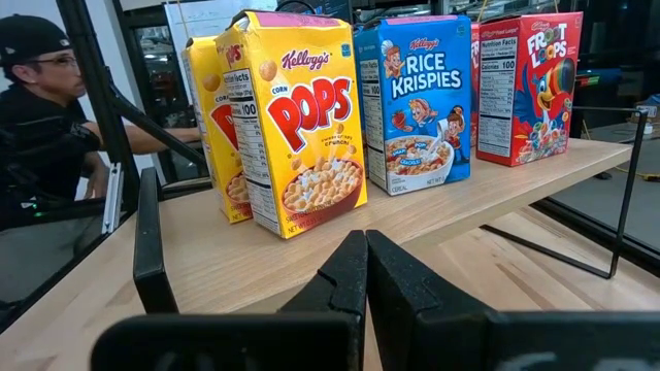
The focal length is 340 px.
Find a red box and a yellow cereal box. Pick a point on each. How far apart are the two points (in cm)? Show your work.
Red box: pixel (530, 42), depth ≈ 29.2 cm
Yellow cereal box: pixel (285, 52), depth ≈ 20.4 cm
Offset across the image ≈ 20.6 cm
Depth offset = 29.2 - 20.4 = 8.8 cm
Total distance = √(offset across the image² + depth offset²) = √(20.6² + 8.8²) = 22.4 cm
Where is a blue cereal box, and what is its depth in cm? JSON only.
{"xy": [414, 49], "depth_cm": 25.5}
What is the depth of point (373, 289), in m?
0.088
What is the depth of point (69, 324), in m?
0.427
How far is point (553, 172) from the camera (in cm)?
30.4
